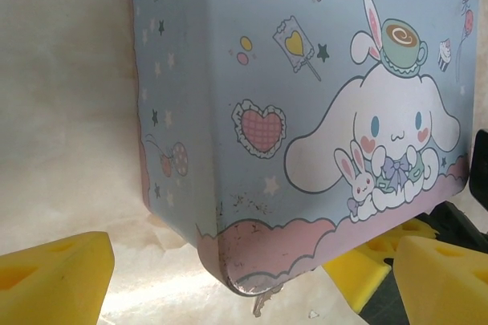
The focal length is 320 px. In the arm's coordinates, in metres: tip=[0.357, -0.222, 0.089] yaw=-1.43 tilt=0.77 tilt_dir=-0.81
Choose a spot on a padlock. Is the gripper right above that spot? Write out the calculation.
Padlock: at (258, 307)
Spot straight below the gripper: (254, 250)
Gap right in the picture ≈ 0.063 m
Gap up in the picture ≈ -0.077 m
Picture right, in the arm's axes = (cos(yaw), sin(yaw)) = (cos(-1.43), sin(-1.43)) = (0.140, -0.990)
Picture up, in the arm's axes = (-sin(yaw), cos(yaw)) = (0.990, 0.140)
Move = gap right × picture right + gap up × picture up = 0.063 × (0.140, -0.990) + (-0.077) × (0.990, 0.140) = (-0.067, -0.073) m
New position = tip + move = (0.357, -0.222) + (-0.067, -0.073) = (0.290, -0.295) m
Length of the move = √((-0.067)² + (-0.073)²) = 0.099 m
Lined up (within 0.02 m)? 0.099 ≥ 0.02, so no
